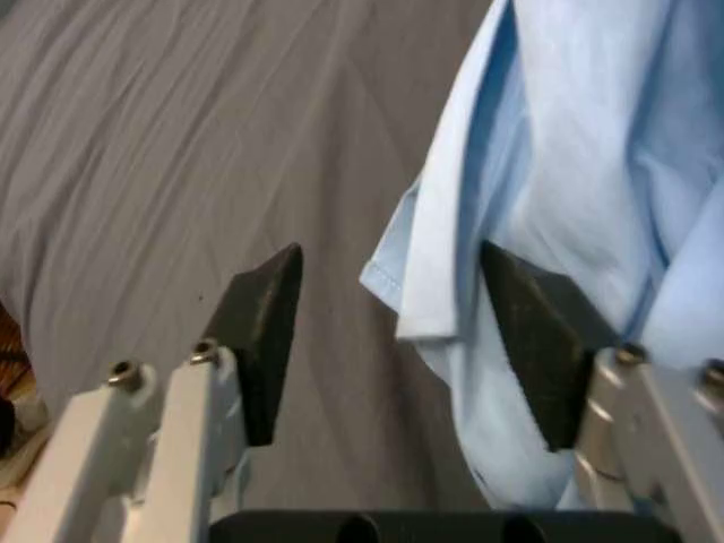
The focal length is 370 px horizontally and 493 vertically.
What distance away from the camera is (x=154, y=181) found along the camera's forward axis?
0.294 meters

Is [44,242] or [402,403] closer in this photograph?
[402,403]

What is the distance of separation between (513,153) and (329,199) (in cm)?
10.3

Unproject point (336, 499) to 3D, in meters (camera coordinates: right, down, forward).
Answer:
(-0.010, 0.070, 0.152)

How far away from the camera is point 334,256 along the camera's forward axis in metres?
0.192

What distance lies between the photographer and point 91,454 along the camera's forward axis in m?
0.066

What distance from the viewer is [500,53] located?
0.132 metres

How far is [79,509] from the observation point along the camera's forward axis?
0.061 m

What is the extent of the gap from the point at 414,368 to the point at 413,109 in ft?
0.356

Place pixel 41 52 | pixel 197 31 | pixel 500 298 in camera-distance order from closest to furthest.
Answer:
pixel 500 298
pixel 197 31
pixel 41 52

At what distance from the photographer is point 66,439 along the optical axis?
68 millimetres

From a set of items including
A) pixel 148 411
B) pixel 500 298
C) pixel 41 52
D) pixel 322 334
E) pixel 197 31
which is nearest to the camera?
pixel 148 411

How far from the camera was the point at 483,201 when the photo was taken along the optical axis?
133 millimetres

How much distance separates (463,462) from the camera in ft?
0.448

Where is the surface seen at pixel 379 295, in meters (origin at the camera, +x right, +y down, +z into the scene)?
(0.009, 0.007, 0.163)

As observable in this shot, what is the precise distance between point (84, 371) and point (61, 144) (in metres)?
0.235

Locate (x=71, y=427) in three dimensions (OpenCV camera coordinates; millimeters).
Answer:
(-55, 22, 69)

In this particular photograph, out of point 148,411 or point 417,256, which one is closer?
point 148,411

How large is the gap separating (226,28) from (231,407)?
324 millimetres

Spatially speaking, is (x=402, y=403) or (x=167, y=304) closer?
(x=402, y=403)

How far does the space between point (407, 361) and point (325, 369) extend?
4.0 cm

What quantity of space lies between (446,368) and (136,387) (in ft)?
0.324

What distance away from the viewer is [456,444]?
14.0 cm
